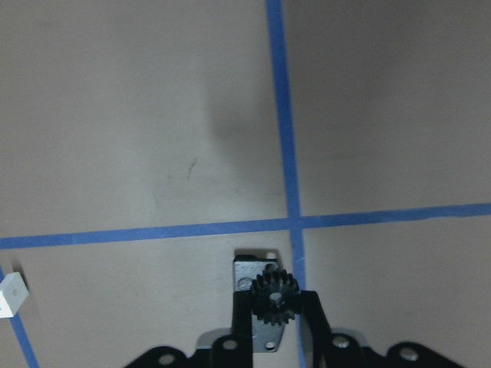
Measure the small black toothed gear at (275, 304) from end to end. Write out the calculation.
Actual size: about 2.3 cm
Opposite edges: (274, 271), (276, 324)
Size in pixels = sqrt((276 - 274)^2 + (324 - 271)^2) = 53 px
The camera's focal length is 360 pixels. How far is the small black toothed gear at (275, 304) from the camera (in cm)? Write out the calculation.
Depth = focal length * actual size / size in pixels = 360 * 2.3 / 53 = 15.6 cm
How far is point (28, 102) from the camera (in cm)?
24.1
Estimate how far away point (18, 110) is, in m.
0.243
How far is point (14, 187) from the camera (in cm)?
26.1
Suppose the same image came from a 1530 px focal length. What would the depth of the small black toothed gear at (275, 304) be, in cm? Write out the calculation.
Depth = focal length * actual size / size in pixels = 1530 * 2.3 / 53 = 66.4 cm
